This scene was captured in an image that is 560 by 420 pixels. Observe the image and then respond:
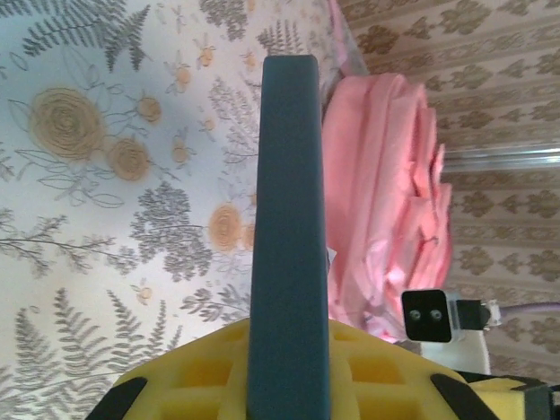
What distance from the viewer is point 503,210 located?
813mm

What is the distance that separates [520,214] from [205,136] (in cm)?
79.8

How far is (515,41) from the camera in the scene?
0.56m

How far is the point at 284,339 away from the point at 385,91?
422mm

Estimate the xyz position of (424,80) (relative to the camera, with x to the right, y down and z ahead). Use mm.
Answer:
(282, -254, 679)

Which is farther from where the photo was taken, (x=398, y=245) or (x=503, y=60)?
(x=503, y=60)

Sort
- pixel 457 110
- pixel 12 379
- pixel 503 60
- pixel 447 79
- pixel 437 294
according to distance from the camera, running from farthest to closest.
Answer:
pixel 457 110
pixel 447 79
pixel 503 60
pixel 437 294
pixel 12 379

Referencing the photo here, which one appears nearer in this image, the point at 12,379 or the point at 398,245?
the point at 12,379

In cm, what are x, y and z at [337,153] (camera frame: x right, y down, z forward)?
(6.9, -6.8, 41.9)

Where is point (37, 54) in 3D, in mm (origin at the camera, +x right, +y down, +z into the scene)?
(-127, -82, 182)

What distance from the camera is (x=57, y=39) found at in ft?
0.62

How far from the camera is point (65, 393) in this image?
0.638 feet

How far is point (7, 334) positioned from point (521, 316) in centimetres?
86.0

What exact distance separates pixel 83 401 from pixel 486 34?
696 mm

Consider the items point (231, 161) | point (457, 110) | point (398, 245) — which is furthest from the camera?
point (457, 110)

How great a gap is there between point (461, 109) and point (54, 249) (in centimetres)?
78.4

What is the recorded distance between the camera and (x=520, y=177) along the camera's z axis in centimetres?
82.1

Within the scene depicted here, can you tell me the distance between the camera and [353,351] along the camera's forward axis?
2.85 inches

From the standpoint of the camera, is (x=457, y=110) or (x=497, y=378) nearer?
(x=497, y=378)

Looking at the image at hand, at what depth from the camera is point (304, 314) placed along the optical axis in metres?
0.06

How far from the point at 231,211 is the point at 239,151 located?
56 millimetres

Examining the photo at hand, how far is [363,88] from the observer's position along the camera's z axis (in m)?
0.45

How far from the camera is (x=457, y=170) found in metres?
0.90
